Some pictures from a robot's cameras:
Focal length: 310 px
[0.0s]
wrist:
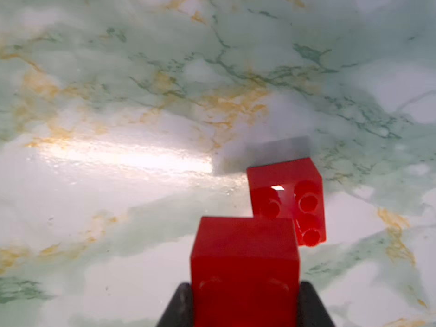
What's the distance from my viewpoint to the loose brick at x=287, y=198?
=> 0.133 metres
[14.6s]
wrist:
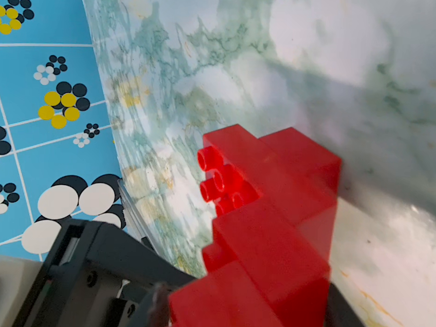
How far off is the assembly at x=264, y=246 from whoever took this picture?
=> 0.084 metres
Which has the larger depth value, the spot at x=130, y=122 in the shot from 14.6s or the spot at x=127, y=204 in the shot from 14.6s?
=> The spot at x=127, y=204 in the shot from 14.6s
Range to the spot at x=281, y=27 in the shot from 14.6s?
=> 0.123 metres
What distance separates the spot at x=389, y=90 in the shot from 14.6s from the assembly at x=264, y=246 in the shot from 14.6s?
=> 0.059 metres
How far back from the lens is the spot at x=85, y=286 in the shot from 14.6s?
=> 0.179 metres
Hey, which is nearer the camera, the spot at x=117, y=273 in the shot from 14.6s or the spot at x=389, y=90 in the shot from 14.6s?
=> The spot at x=389, y=90 in the shot from 14.6s
